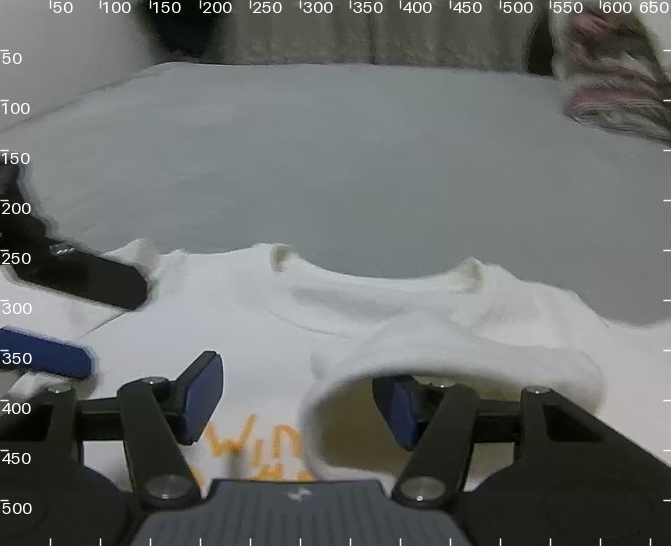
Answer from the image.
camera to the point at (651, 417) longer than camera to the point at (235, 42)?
no

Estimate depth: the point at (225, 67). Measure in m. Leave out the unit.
1.37

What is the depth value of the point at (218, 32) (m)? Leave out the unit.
2.22

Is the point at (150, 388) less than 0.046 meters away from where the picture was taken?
no

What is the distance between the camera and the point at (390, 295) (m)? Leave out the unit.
0.26

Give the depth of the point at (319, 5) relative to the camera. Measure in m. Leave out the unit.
2.03

